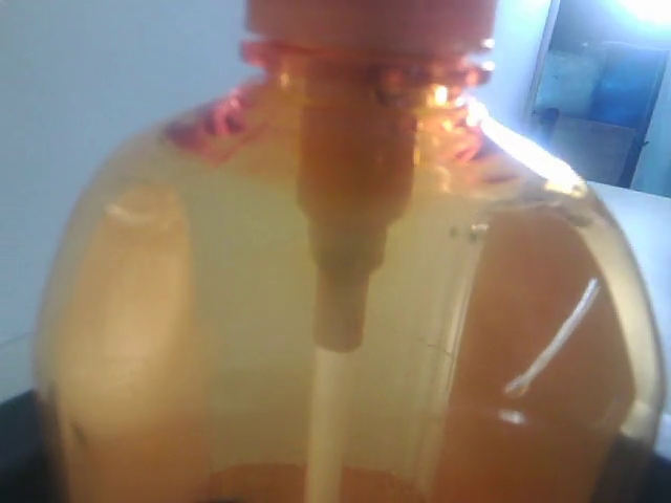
- Tell me how far into the scene the surface at x=36, y=114 sits, measured from the camera. Use mm. Digits only.
= 419
- Using depth, how far is the surface at x=67, y=119 from the surface at x=106, y=127? Use mm. Digits only.
= 39
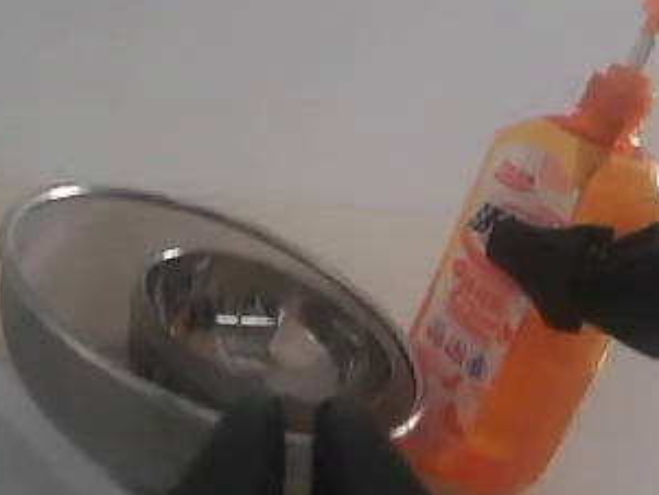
- Tell me how far into the scene the bottle near x=519, y=371 sits, measured from the camera. Use mm. Digits only.
= 566
- Using depth, how far is the bottle near x=519, y=371 from the surface at x=145, y=165? Use mm. Digits only.
= 365
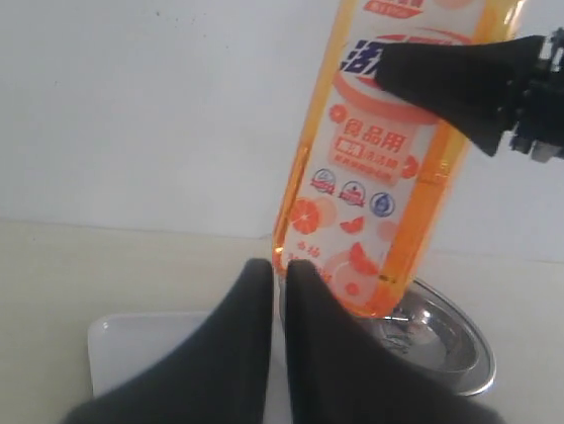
- Tell me how far into the scene the surface at x=325, y=289 sits, measured from the camera. Use mm. Digits only.
= 100
- Using depth, how far is the steel bowl near x=449, y=335 from the white tray near x=116, y=339? Use mm. Digits only.
= 330
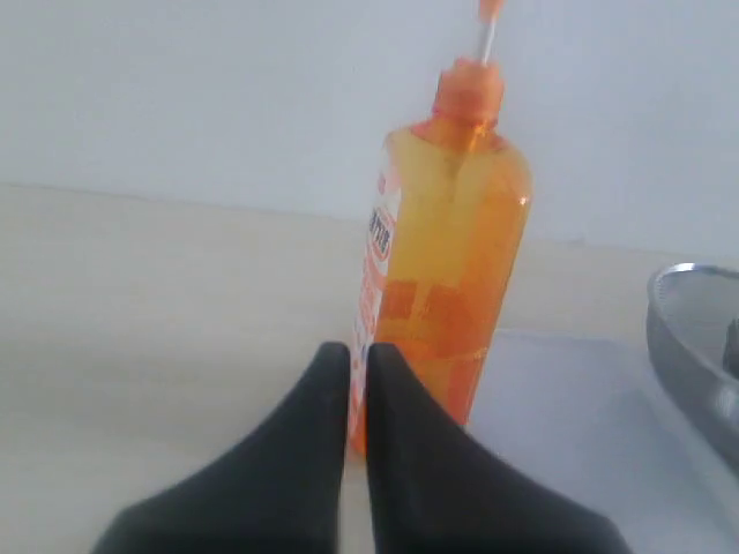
- Tell me how far into the scene the surface at x=245, y=81 sits, measured from the camera. Use mm. Digits only.
= 619
- Using depth, how far is the surface at x=117, y=109 from the orange soap bottle near x=445, y=266? Use mm. Digits only.
= 471
